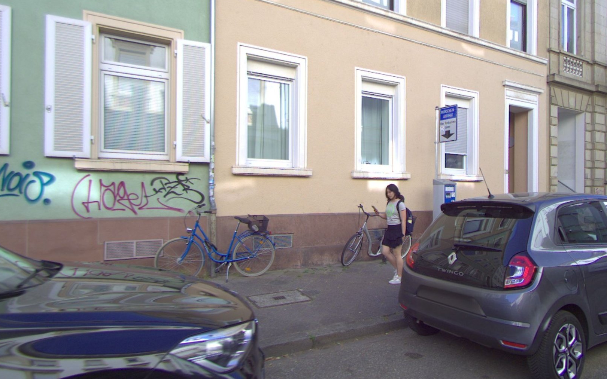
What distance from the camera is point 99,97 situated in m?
5.72

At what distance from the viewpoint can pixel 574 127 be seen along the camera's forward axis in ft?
37.5

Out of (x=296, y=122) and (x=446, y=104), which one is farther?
(x=446, y=104)

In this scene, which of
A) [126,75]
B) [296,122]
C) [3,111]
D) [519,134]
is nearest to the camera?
[3,111]

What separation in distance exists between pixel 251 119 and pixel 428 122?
3988mm

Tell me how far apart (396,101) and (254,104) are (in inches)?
122

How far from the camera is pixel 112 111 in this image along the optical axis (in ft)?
19.2

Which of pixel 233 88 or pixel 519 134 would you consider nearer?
pixel 233 88

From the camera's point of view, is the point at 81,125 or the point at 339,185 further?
the point at 339,185

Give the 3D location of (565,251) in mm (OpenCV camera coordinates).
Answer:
(2188, 498, 2945)

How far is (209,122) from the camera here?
613 centimetres

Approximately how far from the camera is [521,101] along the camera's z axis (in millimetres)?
9884

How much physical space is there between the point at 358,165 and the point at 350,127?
800 mm

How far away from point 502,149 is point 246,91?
273 inches

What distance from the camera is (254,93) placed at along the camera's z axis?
23.9 feet

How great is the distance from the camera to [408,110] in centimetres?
811

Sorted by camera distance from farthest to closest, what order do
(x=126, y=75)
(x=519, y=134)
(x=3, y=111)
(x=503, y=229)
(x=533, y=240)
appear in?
(x=519, y=134), (x=126, y=75), (x=3, y=111), (x=503, y=229), (x=533, y=240)

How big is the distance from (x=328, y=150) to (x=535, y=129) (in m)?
6.87

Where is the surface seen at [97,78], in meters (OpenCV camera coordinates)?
(-3.05, -1.59, 5.69)

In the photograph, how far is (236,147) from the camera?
644 cm

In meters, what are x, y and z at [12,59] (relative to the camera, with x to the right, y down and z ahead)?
(-3.83, -1.66, 5.13)

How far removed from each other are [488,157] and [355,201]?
432 cm

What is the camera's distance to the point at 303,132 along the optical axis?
6966mm
